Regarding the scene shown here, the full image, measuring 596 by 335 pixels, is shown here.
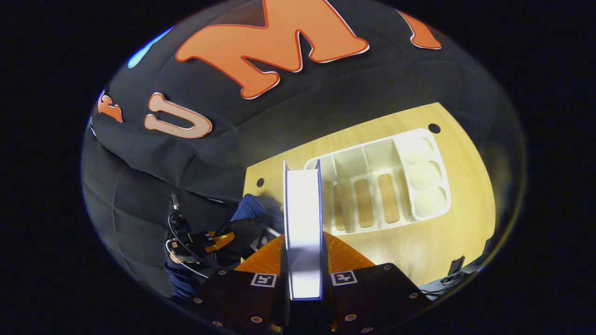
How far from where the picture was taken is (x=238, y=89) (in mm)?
338

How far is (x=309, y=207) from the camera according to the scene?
0.456 ft

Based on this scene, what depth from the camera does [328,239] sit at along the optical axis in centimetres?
12.7

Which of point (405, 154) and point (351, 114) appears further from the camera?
point (351, 114)

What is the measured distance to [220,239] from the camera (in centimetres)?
35.8

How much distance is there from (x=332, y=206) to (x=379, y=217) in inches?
6.73

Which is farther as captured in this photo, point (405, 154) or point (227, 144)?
point (227, 144)

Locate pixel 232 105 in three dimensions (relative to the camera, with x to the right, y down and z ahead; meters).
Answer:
(-0.214, -0.240, 0.397)

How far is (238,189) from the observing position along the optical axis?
3.308ft

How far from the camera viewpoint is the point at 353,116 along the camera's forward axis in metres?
0.51

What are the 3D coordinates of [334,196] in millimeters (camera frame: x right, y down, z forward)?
(125, 101, 522)

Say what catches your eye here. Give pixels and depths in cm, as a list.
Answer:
- book (302, 223): 13.4 cm
- bookshelf (386, 181): 44.1 cm

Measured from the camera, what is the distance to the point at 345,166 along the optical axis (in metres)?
0.44

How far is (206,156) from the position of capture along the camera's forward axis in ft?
2.31

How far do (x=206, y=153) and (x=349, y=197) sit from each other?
0.73 meters

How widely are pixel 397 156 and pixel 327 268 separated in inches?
16.11

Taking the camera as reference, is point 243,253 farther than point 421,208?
Yes

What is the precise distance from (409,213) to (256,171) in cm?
78.6
